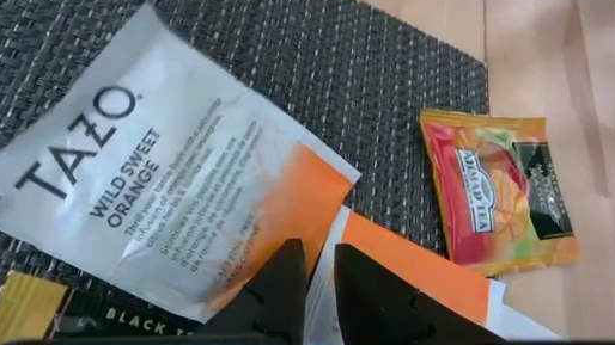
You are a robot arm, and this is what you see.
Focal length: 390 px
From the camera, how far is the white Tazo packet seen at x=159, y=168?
0.101 m
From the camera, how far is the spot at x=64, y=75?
0.099 m
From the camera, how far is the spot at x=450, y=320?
0.065 m
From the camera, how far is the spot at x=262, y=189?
0.112 m
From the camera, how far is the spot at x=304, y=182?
0.119 m
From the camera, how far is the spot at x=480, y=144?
0.163 m
